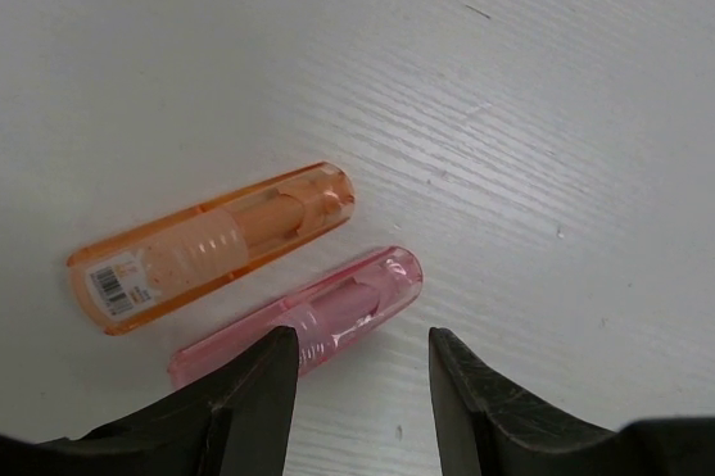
Q1. Starting at the middle of the photo, does the path to the orange tube head towards or away from the right border?
A1. away from

Q2. If I pad the canvas so the orange tube ends up centred, which side needs the extra padding, right or left?
A2. left

